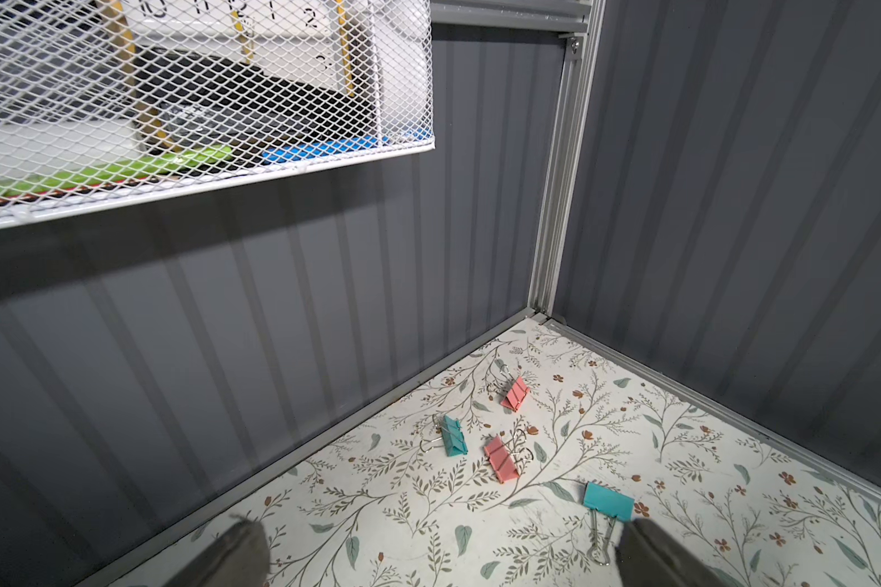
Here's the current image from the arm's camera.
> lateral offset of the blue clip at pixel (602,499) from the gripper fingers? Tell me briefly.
Roughly 192 mm right for the blue clip at pixel (602,499).
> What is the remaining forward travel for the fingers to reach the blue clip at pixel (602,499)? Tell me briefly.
240 mm forward.
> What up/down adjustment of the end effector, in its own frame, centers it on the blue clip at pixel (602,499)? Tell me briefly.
It's 276 mm down in the gripper's frame.
